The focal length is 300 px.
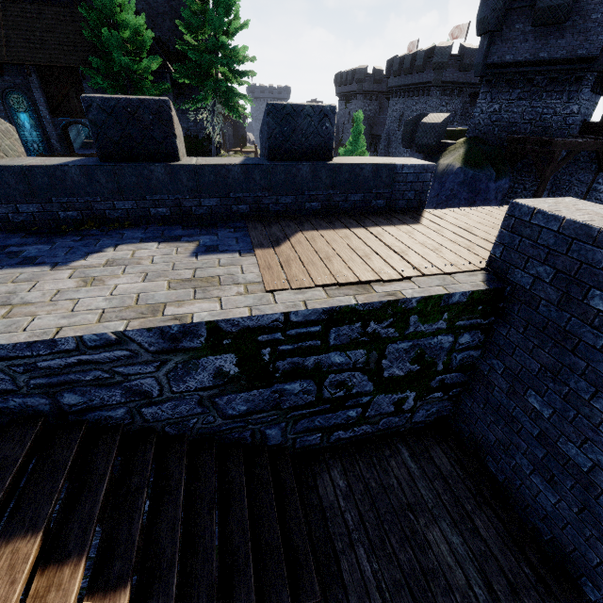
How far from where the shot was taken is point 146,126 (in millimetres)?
5223

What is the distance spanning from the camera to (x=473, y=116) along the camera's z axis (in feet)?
58.8

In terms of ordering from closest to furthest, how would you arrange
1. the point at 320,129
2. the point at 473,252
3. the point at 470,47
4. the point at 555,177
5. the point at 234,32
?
the point at 473,252
the point at 320,129
the point at 555,177
the point at 234,32
the point at 470,47

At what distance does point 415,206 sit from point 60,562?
25.6ft

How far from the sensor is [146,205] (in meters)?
5.62

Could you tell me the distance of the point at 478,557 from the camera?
12.6ft

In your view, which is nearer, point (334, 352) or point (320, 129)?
point (334, 352)

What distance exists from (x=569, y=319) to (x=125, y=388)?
5.02m

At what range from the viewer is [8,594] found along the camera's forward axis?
2.20 metres

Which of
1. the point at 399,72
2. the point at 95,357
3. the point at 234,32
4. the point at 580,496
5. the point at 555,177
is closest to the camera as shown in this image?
the point at 95,357

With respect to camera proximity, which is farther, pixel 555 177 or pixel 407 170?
pixel 555 177

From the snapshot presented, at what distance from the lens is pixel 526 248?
3764mm

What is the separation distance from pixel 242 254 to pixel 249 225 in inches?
49.9

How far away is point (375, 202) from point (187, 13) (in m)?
19.5

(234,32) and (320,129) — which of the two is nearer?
(320,129)

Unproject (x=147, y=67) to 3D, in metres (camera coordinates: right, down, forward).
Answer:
(-9.02, -13.71, 17.66)

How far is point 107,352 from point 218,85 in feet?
70.0

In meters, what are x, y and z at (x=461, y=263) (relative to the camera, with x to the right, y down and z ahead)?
(2.41, -0.58, 4.55)

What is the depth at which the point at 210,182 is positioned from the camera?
18.6ft

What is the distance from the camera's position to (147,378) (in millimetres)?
3381

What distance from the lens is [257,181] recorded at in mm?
5863

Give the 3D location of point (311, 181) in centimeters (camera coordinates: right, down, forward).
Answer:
(20, -243, 611)

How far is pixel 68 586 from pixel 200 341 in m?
2.16
